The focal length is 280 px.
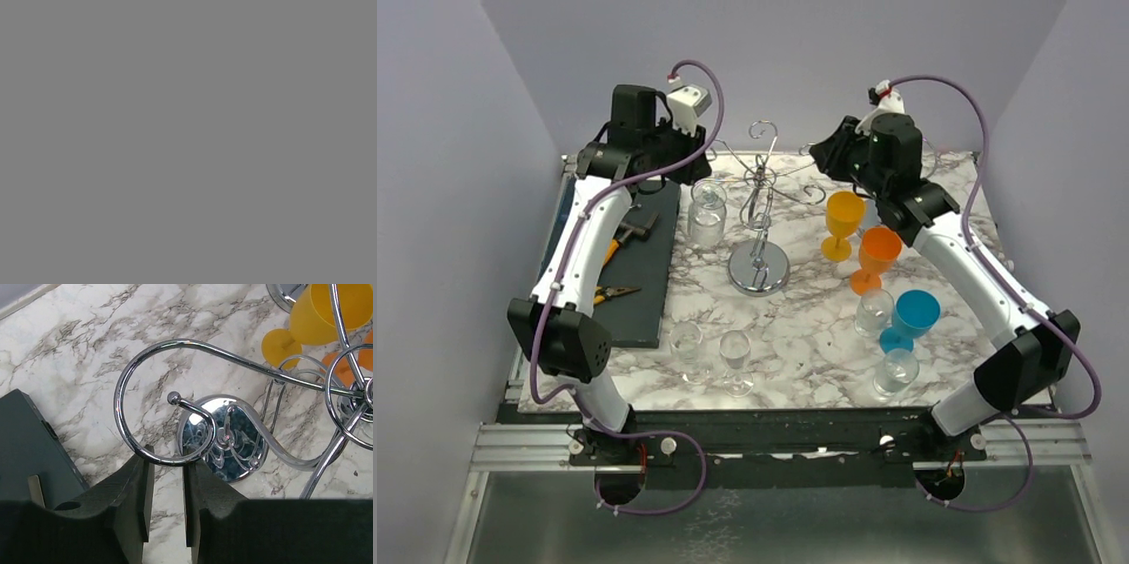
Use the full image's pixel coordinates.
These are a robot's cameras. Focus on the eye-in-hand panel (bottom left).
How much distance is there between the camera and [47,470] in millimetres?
376

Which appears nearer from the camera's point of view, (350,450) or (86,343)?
(86,343)

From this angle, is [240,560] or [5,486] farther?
[5,486]

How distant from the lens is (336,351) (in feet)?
1.655

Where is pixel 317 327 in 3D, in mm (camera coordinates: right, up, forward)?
(162, 119, 339)

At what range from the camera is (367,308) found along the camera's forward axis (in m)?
0.338

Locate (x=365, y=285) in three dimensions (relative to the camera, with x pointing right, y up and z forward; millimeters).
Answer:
(219, 169, 336)

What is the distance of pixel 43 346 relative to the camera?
0.441 metres

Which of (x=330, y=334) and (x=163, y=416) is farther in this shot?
(x=163, y=416)

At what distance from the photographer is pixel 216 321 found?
0.484 meters

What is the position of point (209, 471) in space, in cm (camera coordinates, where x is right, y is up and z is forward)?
(0.9, -1.8, 10.7)

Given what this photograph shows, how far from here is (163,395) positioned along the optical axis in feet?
1.493

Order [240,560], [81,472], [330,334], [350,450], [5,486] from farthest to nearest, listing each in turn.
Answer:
[350,450] > [81,472] > [5,486] > [330,334] > [240,560]

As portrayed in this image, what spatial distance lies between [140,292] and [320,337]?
303 mm

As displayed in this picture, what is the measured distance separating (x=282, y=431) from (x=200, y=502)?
1.397ft

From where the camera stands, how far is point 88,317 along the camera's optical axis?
1.498 ft

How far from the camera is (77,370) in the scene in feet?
1.453

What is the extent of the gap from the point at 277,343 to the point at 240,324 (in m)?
0.072

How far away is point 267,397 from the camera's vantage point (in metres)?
0.476

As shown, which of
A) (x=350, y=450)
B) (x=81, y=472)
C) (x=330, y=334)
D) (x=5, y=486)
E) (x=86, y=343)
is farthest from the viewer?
(x=350, y=450)

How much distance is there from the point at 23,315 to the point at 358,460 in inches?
24.38

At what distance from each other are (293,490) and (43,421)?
406mm

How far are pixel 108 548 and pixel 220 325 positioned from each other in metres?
0.470
